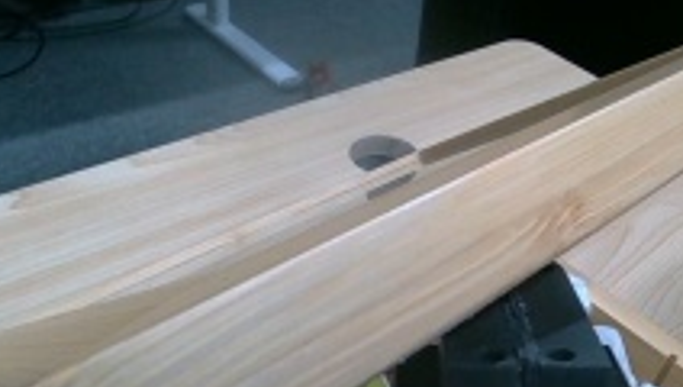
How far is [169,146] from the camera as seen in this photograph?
0.483 m

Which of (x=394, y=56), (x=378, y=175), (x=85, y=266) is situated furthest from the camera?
(x=394, y=56)

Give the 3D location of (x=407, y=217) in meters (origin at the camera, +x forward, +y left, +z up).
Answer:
(0.074, -0.007, -0.003)

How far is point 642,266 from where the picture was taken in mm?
422

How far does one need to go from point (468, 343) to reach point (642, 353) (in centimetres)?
22.3

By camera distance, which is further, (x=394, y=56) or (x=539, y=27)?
(x=394, y=56)

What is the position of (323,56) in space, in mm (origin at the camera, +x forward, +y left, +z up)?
(2043, 42, 381)

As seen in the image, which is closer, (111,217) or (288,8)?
(111,217)

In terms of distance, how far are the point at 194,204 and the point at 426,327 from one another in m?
0.376

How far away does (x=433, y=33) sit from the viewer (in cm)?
150.0

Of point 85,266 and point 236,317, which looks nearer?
point 236,317

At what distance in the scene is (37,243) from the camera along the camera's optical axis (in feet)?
1.315

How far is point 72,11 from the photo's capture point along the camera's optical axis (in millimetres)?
2098

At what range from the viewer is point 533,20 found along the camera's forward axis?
1.277 m

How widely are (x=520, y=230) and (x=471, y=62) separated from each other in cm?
55.7

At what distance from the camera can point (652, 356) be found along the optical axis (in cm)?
26.8

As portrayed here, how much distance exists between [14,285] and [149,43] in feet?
5.627

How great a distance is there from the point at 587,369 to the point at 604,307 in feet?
0.743

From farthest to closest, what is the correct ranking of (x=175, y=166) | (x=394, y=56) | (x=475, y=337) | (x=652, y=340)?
(x=394, y=56)
(x=175, y=166)
(x=652, y=340)
(x=475, y=337)

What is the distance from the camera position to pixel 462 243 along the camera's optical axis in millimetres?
78

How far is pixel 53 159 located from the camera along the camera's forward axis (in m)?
1.548

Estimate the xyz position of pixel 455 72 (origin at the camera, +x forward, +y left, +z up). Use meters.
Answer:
(0.602, -0.099, 0.102)

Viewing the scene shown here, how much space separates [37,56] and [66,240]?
1646 millimetres
